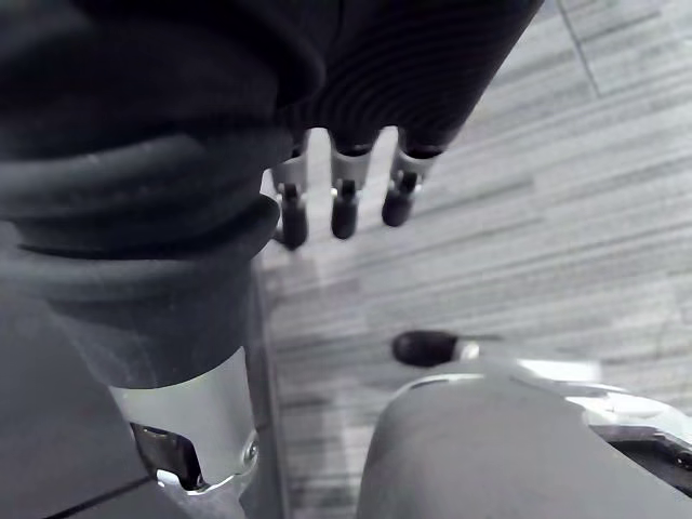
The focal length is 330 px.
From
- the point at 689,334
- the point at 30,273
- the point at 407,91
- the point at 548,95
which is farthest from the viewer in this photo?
the point at 548,95

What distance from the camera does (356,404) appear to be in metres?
0.60

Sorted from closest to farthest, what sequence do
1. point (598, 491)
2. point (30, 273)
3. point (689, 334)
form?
point (30, 273), point (598, 491), point (689, 334)

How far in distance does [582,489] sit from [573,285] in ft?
1.57

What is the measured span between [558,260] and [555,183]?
124 millimetres

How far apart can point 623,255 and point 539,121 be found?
0.818ft

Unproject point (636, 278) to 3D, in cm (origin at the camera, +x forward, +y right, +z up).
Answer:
(48.0, 44.3, -1.4)

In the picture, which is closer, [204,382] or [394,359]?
[204,382]

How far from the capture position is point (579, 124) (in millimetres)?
516

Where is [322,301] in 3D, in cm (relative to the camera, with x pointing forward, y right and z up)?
(65.4, -3.1, -6.3)

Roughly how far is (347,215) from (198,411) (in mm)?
108

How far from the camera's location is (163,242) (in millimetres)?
50

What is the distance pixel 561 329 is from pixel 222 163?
0.59 m

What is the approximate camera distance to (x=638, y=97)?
485 millimetres

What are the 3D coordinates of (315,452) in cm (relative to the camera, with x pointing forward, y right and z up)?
(62.4, -4.4, -35.3)

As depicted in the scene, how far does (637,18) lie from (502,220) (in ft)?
1.22

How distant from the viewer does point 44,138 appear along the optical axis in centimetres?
3.7

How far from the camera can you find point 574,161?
1.693 ft

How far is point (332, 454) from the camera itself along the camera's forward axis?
60.9 cm

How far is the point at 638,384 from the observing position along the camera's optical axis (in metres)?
0.46

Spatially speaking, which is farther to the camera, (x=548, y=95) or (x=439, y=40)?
(x=548, y=95)

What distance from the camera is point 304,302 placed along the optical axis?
0.67m

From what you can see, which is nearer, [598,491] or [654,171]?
[598,491]
